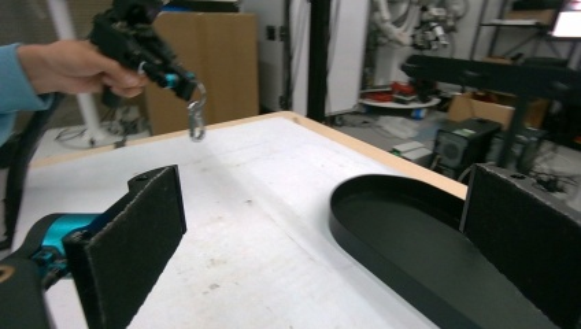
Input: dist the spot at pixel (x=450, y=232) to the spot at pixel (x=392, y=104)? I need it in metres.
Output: about 2.85 meters
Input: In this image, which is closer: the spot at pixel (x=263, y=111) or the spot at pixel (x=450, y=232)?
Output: the spot at pixel (x=450, y=232)
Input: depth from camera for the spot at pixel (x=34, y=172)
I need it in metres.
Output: about 0.49 meters
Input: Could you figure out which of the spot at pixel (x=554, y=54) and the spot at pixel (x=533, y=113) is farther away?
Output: the spot at pixel (x=554, y=54)
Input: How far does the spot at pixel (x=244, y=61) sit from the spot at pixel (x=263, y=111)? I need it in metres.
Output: about 0.74 meters
